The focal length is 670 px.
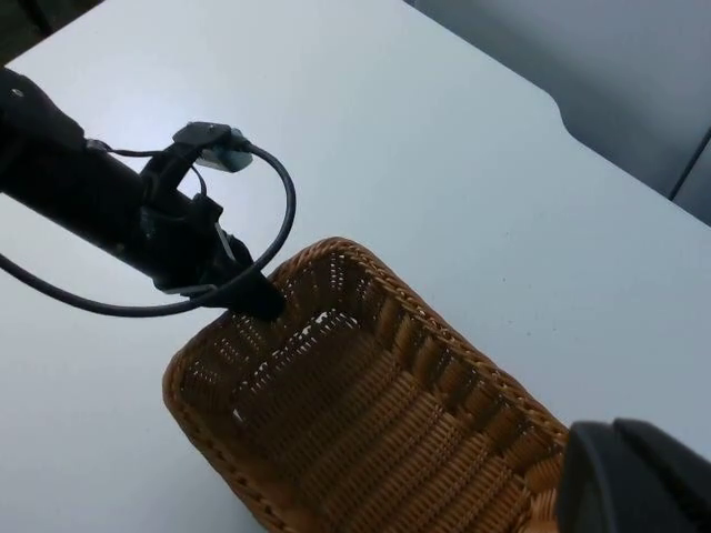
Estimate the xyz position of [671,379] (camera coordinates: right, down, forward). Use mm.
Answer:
(263, 77, 566)

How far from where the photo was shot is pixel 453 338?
50.4 centimetres

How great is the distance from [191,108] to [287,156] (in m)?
0.123

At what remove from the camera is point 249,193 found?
670mm

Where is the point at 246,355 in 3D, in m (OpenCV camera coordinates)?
(-0.088, 0.057, 0.553)

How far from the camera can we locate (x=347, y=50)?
2.451 ft

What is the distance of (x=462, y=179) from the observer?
66.5cm

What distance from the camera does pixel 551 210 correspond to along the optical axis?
25.36 inches

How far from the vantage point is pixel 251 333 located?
54.3 centimetres

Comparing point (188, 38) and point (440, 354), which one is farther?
point (188, 38)

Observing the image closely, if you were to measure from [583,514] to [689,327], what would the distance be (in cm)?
54.1

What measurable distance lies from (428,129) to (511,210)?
0.410ft

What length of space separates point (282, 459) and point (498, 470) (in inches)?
6.61

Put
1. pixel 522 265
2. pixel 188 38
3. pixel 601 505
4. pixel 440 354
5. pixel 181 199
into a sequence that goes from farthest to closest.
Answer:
pixel 188 38
pixel 522 265
pixel 440 354
pixel 181 199
pixel 601 505

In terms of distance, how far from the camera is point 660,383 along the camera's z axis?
0.565 m

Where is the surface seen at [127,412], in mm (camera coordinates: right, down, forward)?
(-191, 107, 572)

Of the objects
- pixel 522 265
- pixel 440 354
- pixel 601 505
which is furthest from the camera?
pixel 522 265

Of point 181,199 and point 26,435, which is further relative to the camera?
point 26,435

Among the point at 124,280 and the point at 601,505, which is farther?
the point at 124,280

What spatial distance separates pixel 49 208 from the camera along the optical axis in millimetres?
397

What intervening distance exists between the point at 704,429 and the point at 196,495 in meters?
0.409

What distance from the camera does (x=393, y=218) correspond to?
2.125 feet

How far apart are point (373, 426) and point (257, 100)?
37.6 cm
